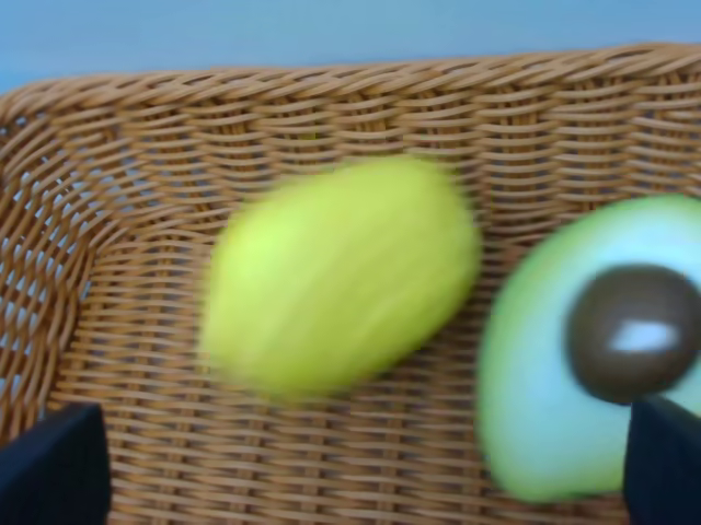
> Find the left/right offset of the basket at pixel (125, 168) relative to the tips of the gripper.
Left by 3.5 inches
> In the wrist camera, up or down from the end effector centerline, how far is the basket at pixel (125, 168)?
Up by 0.5 inches
> Camera-to-basket at pixel (125, 168) range?
9.8 inches
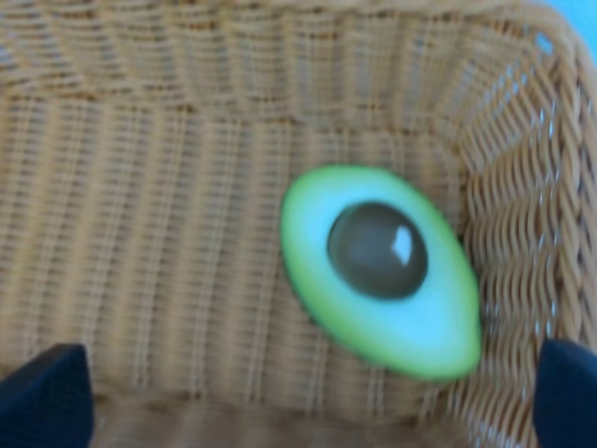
> Find the left/right offset of the basket at pixel (162, 121) relative to the tips of the gripper.
Left by 2.6 inches
> In the wrist camera, up or down from the end effector centerline, how far is the basket at pixel (162, 121)?
Up by 0.8 inches
> Camera-to-basket at pixel (162, 121) range?
10.1 inches
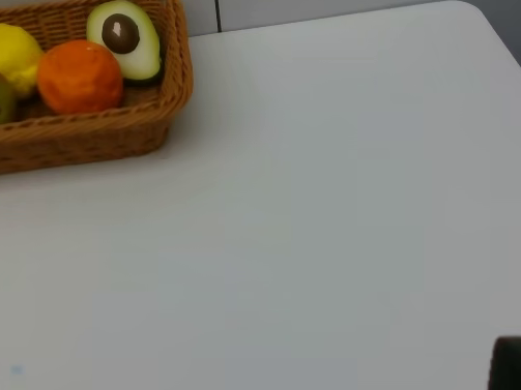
> Find the left/right offset of the orange at pixel (81, 80) relative to the tips of the gripper.
Left by 4.7 inches
> Camera-to-orange at pixel (81, 80) range?
20.3 inches
